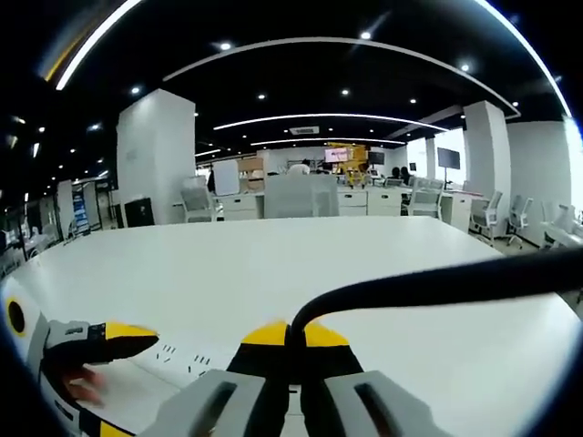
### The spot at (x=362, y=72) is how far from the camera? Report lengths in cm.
229.0 cm

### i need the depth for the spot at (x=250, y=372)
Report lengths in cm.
6.7 cm

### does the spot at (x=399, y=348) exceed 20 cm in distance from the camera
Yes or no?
no

